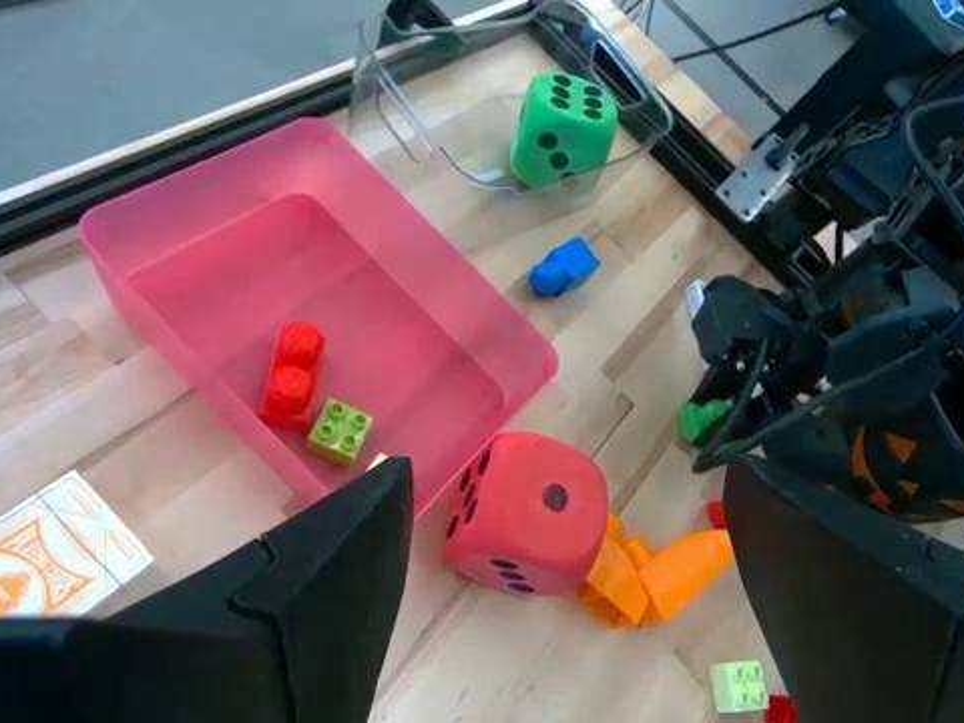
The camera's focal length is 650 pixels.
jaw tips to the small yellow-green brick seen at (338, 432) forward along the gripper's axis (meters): 0.277
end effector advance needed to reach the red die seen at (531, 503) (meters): 0.237
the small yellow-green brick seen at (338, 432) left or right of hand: left
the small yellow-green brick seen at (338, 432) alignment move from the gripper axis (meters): 0.123 left, 0.124 down
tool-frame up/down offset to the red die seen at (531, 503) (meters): 0.151 down
